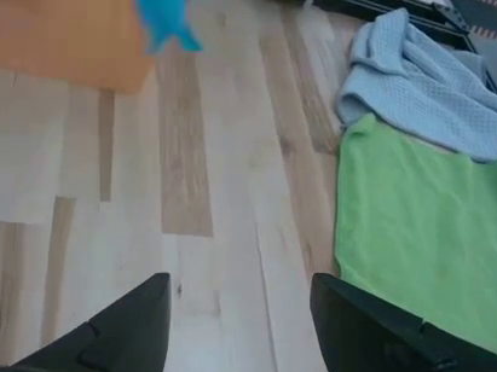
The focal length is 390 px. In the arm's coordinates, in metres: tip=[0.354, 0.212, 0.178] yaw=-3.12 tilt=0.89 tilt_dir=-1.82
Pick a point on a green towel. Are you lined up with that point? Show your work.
Green towel: pixel (457, 245)
Spot straight below the gripper: (131, 370)
Offset right in the picture: about 0.352 m
Offset up in the picture: about 0.146 m
Picture right, in the arm's axes = (cos(yaw), sin(yaw)) = (cos(-3.12), sin(-3.12)) = (-1.000, -0.022)
Picture up, in the arm's axes = (-sin(yaw), cos(yaw)) = (0.022, -1.000)
Move = offset right * picture right + offset up * picture up = 0.352 * (-1.000, -0.022) + 0.146 * (0.022, -1.000) = (-0.349, -0.154) m
New position = tip + move = (0.354, 0.212) + (-0.349, -0.154) = (0.005, 0.058) m
Distance to move = sqrt((-0.349)^2 + (-0.154)^2) = 0.381 m
Lined up (within 0.02 m)? 0.381 >= 0.02, so no
